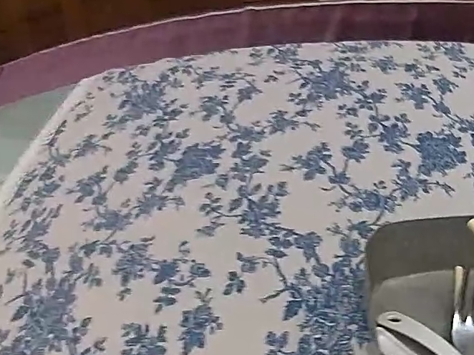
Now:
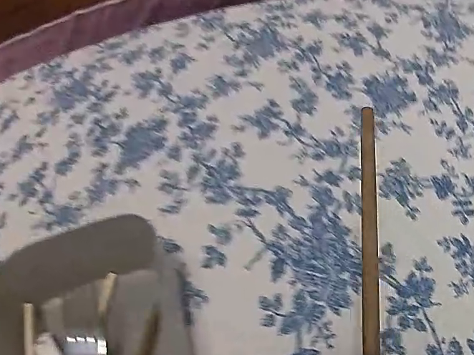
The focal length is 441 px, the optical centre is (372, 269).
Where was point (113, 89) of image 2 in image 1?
[379, 93]
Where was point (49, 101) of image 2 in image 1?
[298, 86]
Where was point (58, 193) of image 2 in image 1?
[355, 178]
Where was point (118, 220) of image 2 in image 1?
out of view
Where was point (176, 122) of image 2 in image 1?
[467, 141]
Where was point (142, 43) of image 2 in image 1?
[389, 56]
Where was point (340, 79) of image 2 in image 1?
out of view
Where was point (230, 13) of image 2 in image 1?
[468, 49]
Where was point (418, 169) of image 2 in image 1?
out of view
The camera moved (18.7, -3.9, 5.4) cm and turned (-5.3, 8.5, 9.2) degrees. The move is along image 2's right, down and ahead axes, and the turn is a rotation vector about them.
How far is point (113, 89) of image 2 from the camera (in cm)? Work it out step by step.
Same point in image 1: (379, 93)
Lens distortion: too large to triangulate
Depth ≈ 39.2 cm
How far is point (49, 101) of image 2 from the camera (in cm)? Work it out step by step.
Same point in image 1: (298, 86)
Lens distortion: too large to triangulate
Depth ≈ 38.5 cm
